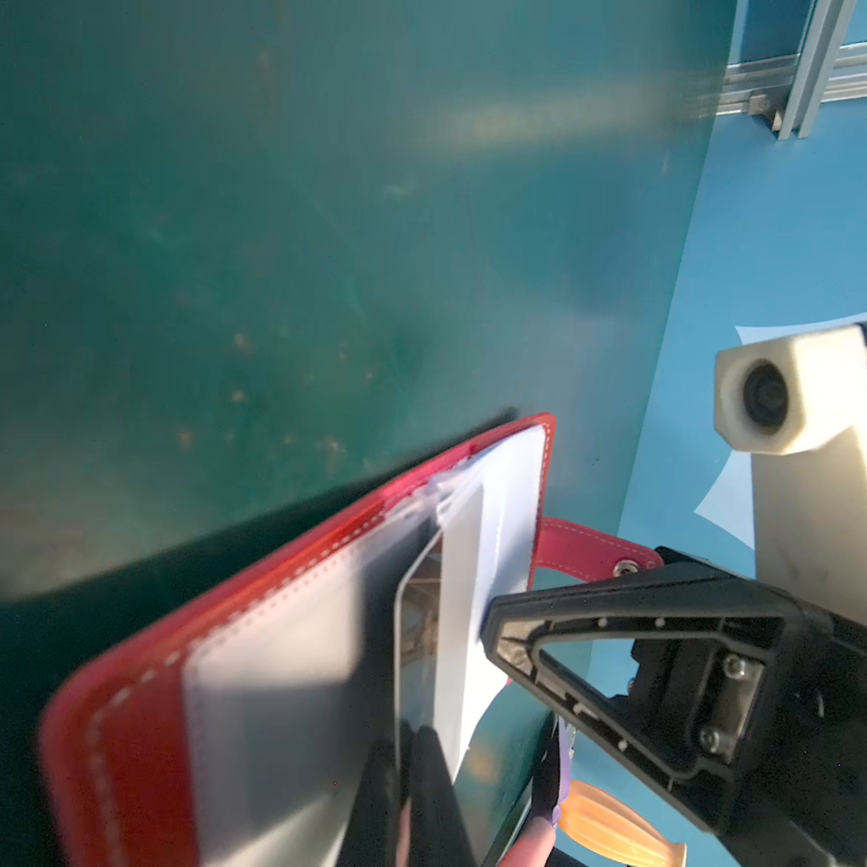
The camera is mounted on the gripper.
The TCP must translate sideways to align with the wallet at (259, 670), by 2.1 cm to the left.
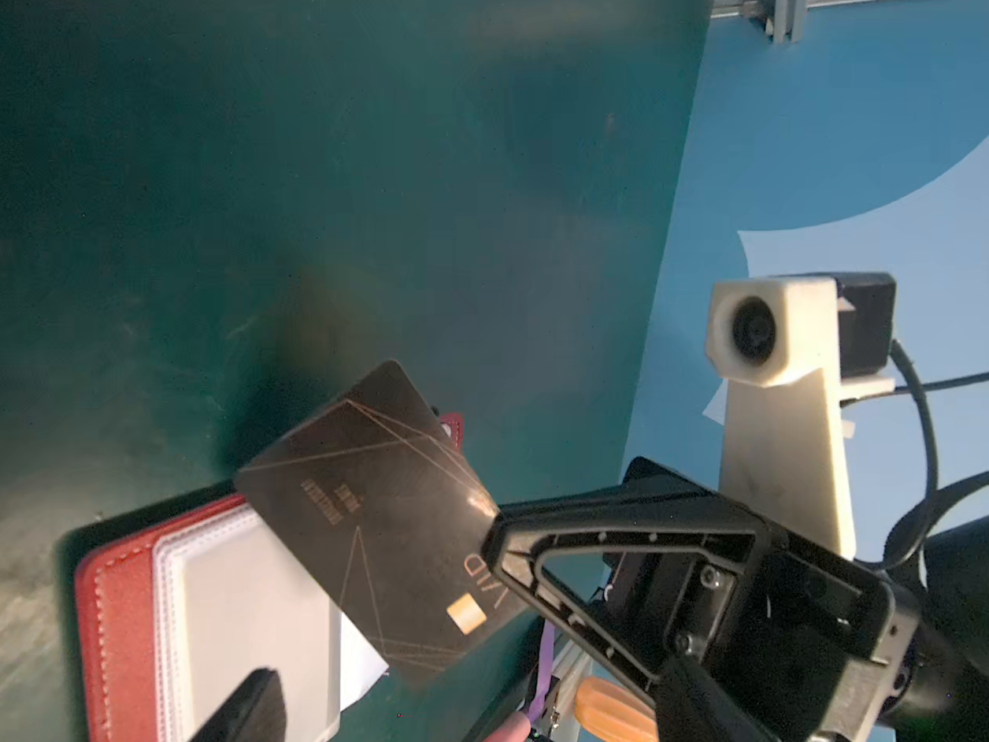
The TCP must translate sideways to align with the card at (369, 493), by 2.7 cm to the left.
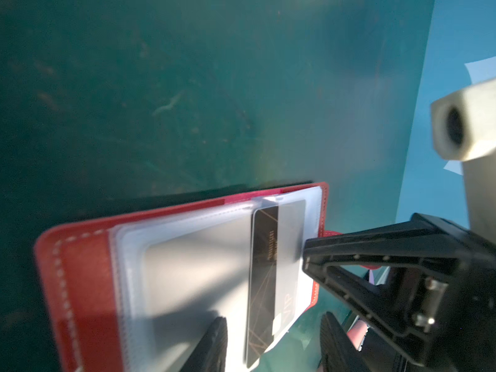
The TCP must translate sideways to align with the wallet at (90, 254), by 5.3 cm to the left.
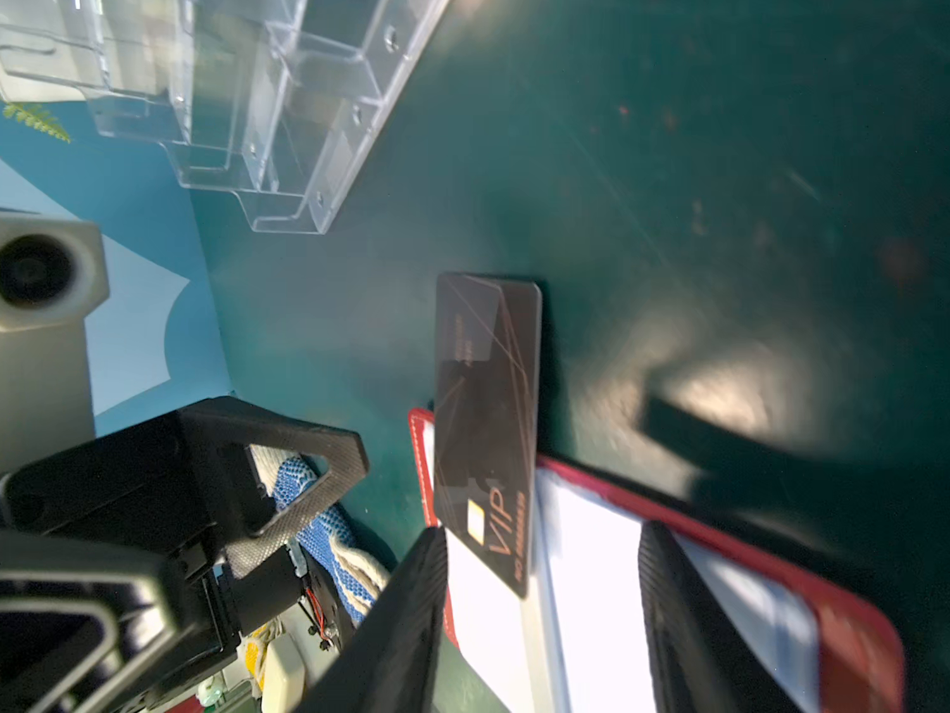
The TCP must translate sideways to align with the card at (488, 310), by 1.7 cm to the left.
